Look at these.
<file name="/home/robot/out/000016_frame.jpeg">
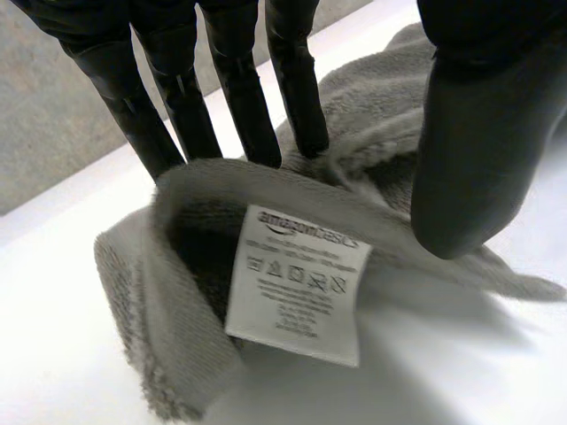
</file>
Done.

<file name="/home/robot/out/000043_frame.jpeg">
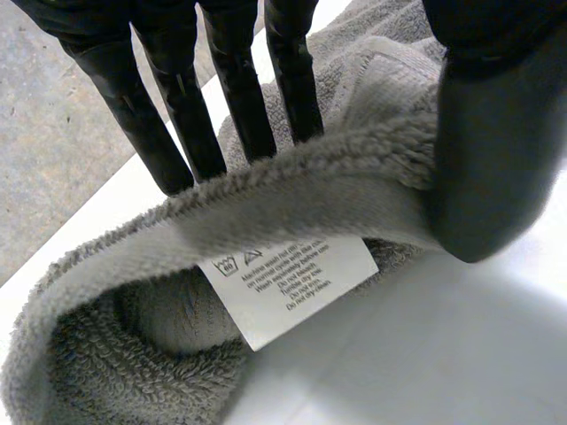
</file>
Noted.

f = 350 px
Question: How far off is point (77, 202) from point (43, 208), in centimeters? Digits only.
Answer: 4.5

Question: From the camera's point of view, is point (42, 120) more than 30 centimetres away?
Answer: Yes

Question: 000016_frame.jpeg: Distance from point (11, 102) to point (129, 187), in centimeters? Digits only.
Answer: 25.3

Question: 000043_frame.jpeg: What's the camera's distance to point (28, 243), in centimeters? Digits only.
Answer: 52.5

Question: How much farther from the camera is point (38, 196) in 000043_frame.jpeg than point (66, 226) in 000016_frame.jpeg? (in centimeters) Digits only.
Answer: 10.4

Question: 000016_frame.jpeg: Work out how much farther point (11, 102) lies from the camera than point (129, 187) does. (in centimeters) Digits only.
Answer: 7.1

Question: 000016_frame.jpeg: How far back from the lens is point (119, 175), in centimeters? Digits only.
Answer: 48.0

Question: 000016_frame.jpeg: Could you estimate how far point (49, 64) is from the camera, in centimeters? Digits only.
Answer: 50.2

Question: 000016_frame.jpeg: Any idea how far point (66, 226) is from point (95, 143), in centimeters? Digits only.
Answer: 21.1

